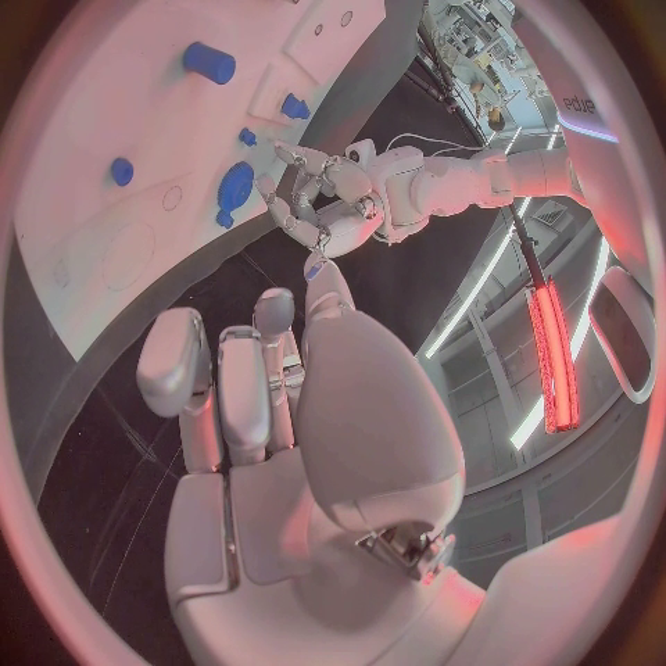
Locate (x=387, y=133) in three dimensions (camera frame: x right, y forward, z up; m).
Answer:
(0.231, 0.528, 0.599)

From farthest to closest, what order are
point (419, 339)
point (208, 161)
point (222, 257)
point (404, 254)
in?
point (419, 339)
point (404, 254)
point (222, 257)
point (208, 161)

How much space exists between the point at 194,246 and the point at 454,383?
312.8 cm

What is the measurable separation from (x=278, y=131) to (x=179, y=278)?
23.0 centimetres

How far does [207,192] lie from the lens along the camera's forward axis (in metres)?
0.175

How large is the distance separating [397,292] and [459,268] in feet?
1.426

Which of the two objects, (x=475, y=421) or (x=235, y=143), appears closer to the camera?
(x=235, y=143)

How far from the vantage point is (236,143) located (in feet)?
0.528

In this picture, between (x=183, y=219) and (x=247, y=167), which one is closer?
(x=183, y=219)

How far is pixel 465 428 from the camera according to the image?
201.8 cm

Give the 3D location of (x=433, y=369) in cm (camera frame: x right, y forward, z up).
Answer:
(161.2, 251.8, -44.6)

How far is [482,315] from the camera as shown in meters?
2.128

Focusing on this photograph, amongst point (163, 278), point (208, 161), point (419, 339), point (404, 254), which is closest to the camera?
point (208, 161)

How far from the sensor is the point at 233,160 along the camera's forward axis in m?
0.178

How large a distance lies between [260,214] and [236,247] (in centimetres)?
7.9

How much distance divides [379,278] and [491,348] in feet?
5.979

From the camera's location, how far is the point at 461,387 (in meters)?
2.286

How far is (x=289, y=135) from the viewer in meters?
0.241

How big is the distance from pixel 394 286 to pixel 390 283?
3.2cm

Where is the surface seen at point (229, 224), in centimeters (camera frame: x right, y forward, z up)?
(-14.1, 23.5, 12.7)

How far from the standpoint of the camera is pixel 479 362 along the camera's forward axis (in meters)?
2.113

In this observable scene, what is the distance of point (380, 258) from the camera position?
1.037 meters

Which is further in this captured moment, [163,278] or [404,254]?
[404,254]
